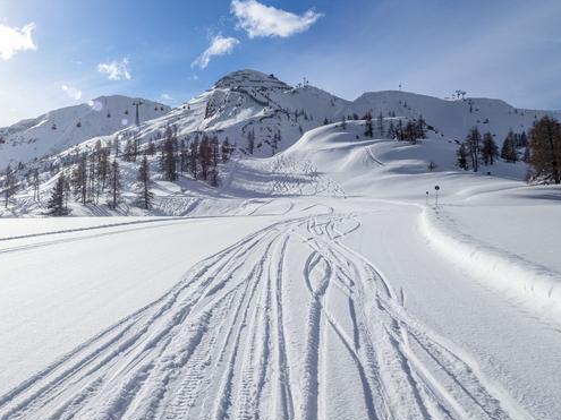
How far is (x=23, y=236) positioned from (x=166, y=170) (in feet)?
205

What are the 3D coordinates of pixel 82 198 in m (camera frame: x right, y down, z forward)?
(-32.96, -1.68, 58.26)

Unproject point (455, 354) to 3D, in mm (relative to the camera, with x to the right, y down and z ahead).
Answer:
(1636, 1431, 4556)

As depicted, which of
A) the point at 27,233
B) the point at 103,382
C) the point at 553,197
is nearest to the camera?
the point at 103,382

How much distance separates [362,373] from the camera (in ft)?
12.9

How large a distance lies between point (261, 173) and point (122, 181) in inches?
1098

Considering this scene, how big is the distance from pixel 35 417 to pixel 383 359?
3183 mm

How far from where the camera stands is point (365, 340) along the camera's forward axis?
15.6ft

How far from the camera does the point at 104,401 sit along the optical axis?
2.95 meters

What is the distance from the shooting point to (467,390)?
151 inches

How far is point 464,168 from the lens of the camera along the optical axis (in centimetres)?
8622

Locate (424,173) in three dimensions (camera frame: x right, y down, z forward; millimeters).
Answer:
(22230, -6374, 70915)

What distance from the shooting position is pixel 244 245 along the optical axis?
1184 cm

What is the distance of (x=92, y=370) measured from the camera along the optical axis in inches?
133

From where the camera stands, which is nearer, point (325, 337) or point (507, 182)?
point (325, 337)

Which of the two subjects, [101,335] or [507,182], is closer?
[101,335]

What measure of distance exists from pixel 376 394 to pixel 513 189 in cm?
5201

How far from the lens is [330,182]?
70.7 metres

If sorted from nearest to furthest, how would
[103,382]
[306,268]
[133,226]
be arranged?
1. [103,382]
2. [306,268]
3. [133,226]

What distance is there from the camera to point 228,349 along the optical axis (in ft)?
13.7

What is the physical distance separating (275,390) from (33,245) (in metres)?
11.1

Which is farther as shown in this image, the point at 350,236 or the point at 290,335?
the point at 350,236

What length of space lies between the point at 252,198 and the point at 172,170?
20436 mm
